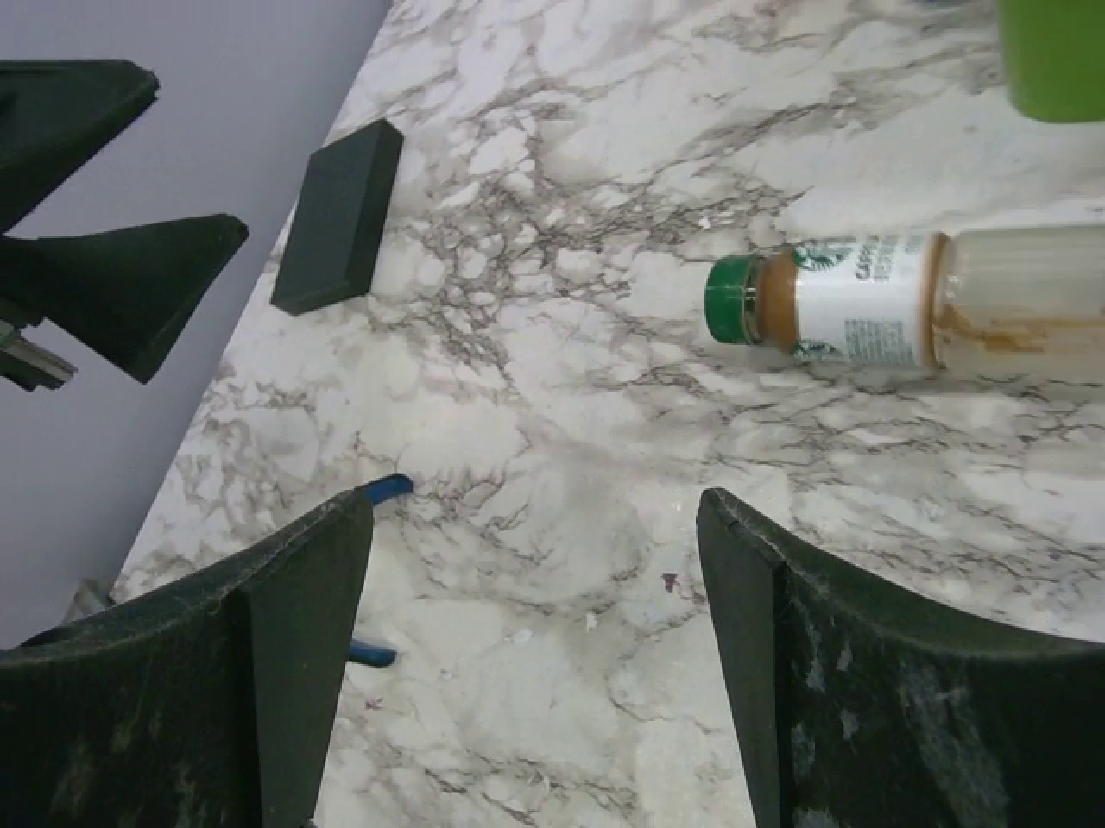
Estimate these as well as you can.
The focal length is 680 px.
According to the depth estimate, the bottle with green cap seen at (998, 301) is 9 inches from the camera.
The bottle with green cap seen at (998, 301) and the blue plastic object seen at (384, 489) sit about 14 inches from each other.
